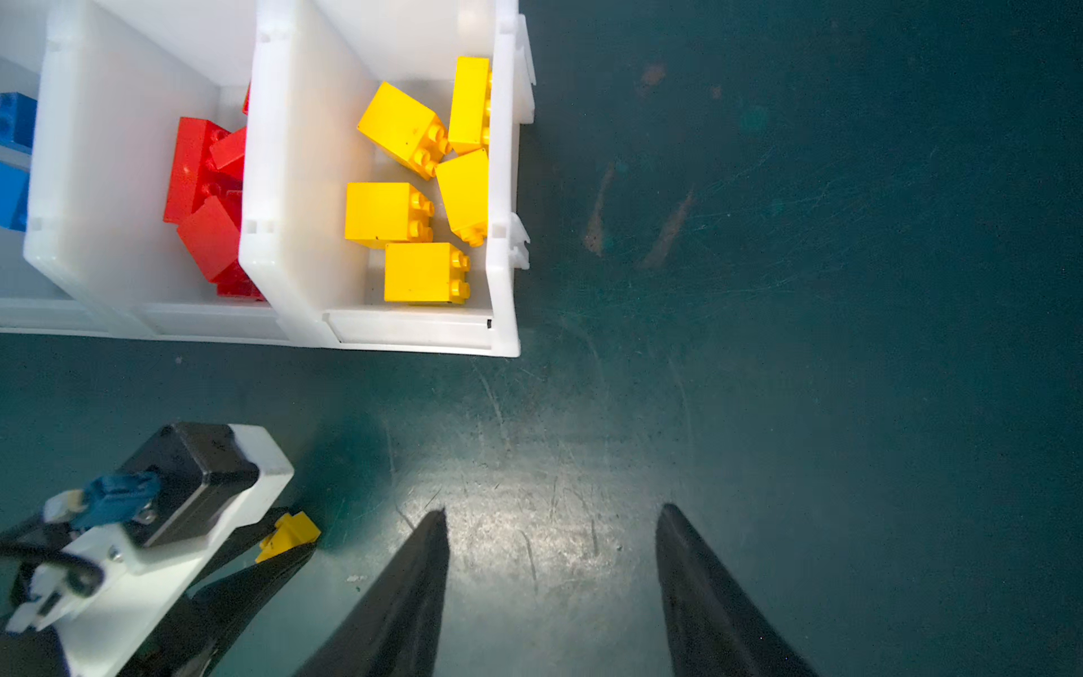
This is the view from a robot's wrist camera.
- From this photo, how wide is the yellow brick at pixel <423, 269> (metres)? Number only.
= 0.032
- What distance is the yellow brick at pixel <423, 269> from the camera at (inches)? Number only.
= 8.7
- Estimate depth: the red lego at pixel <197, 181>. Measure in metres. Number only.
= 0.239
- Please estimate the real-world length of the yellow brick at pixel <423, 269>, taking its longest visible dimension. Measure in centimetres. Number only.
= 4.6
